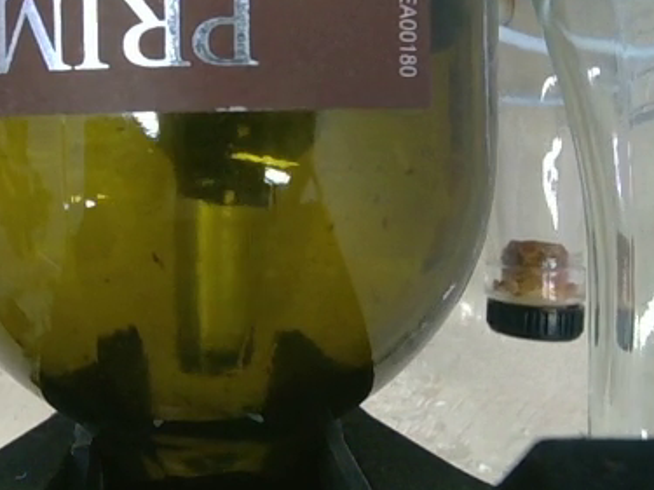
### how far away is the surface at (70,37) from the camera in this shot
The camera is 2.4 in from the surface at (70,37).

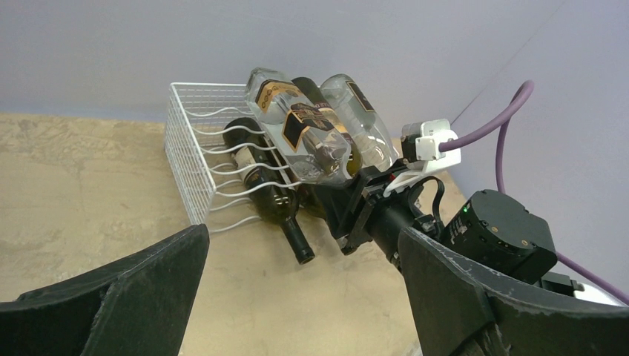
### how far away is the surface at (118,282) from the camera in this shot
The camera is 3.2 in from the surface at (118,282).

